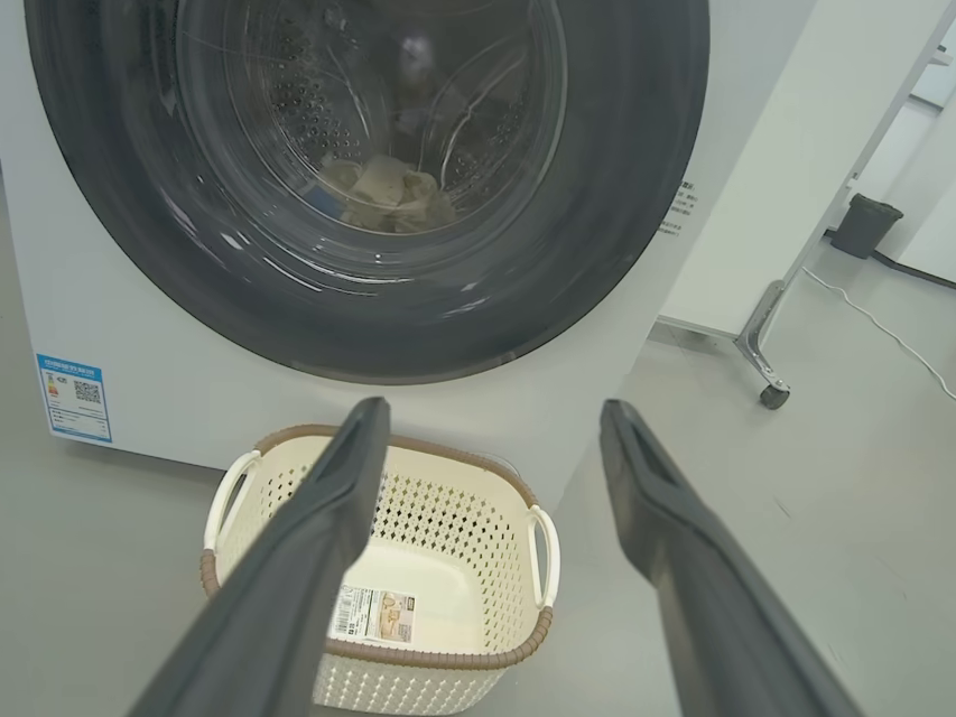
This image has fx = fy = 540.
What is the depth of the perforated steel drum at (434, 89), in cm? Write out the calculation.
True size ≈ 27.2 cm
Opposite edges: (207, 84), (559, 93)
Apparent size = √((559 − 207)² + (93 − 84)²) = 352 px
Distance = focal length × true size / apparent size = 540 × 27.2 / 352 = 41.7 cm
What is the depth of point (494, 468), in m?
0.560
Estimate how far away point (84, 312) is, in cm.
48.7
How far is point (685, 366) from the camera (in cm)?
122.4
